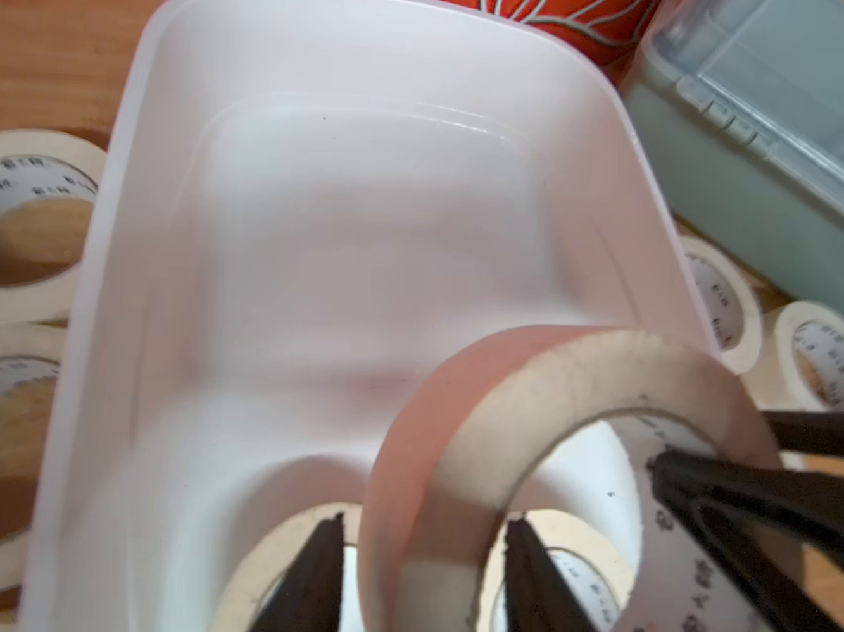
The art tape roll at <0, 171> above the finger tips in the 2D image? yes
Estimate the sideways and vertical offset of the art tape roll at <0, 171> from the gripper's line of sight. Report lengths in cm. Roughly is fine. 24 left; 4 up
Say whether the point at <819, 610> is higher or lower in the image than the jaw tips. lower
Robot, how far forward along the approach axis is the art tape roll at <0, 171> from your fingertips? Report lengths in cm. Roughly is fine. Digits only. 19
